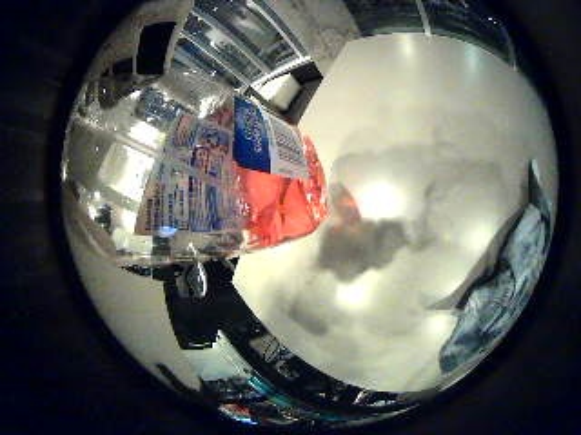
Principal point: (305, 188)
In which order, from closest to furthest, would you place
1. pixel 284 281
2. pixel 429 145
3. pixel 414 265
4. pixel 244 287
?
pixel 414 265 → pixel 429 145 → pixel 284 281 → pixel 244 287

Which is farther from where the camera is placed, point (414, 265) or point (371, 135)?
point (371, 135)

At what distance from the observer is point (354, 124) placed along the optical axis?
248 mm

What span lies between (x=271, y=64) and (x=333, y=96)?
299.1cm

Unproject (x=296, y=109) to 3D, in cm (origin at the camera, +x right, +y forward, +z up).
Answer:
(-16.6, 158.5, 89.2)

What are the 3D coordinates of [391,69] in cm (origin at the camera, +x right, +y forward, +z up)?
(20.6, 24.7, 28.3)

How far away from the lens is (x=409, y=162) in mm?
171

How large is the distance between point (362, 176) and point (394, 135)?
91mm

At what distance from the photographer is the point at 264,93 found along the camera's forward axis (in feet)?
5.382

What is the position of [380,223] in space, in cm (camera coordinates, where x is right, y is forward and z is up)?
(9.4, 16.6, -5.8)

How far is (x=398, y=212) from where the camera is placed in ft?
0.519

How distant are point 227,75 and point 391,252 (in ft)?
14.485

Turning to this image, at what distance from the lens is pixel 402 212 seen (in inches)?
6.12

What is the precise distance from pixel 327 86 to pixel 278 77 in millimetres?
2202

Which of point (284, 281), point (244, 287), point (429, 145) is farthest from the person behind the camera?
point (244, 287)

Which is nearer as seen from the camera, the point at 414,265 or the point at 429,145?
the point at 414,265

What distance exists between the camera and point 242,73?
248.2 cm

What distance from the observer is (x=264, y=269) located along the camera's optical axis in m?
0.234

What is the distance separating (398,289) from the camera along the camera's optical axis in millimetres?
120

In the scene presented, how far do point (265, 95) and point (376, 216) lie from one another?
6.358 ft

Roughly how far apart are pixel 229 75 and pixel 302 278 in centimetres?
437.2

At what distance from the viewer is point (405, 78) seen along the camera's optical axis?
21.7cm

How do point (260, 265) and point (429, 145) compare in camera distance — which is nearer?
point (429, 145)
